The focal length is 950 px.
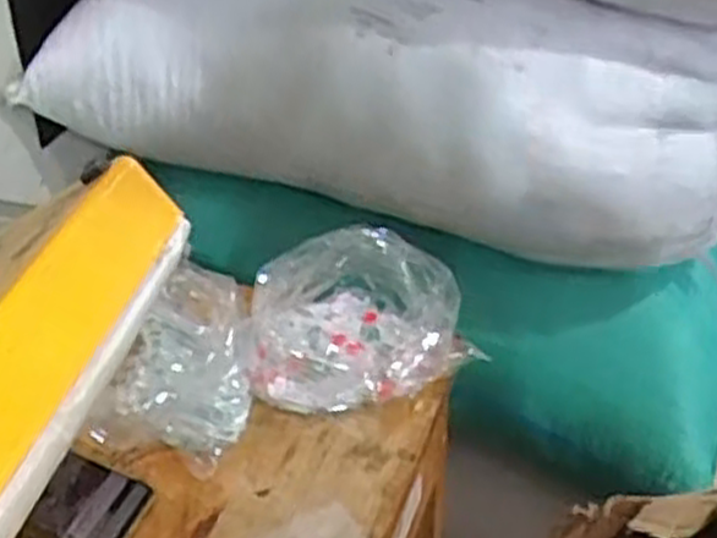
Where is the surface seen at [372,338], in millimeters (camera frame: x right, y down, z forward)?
(13, 64, 884)

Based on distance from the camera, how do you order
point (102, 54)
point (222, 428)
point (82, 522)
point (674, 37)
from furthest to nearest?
point (102, 54), point (674, 37), point (222, 428), point (82, 522)

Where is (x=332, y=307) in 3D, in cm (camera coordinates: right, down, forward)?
(-2.5, 3.7, 92.5)

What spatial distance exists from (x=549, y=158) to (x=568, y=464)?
0.43m

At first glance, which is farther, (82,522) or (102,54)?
(102,54)

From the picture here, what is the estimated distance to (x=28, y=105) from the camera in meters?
1.15

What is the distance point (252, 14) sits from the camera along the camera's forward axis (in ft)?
3.91

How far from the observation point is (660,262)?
43.77 inches

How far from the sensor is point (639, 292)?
1137mm

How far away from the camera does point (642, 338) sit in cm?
113.4

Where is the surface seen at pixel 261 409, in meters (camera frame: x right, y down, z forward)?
(-0.086, 0.123, 0.846)

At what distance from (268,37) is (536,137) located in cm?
39.0

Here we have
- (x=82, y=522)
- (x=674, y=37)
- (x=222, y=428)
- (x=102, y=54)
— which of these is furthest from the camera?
(x=102, y=54)

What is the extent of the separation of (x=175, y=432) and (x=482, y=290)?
18.98 inches

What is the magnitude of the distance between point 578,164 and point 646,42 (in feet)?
0.51

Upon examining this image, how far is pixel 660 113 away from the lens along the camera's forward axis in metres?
0.99

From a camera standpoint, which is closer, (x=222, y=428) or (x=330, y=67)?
(x=222, y=428)

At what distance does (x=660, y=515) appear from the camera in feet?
3.40

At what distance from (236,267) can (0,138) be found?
36.0cm

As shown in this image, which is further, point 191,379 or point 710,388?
point 710,388

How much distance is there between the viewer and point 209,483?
78.0 centimetres

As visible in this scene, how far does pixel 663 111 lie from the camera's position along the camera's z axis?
3.239ft

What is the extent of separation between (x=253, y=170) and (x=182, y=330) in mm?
394
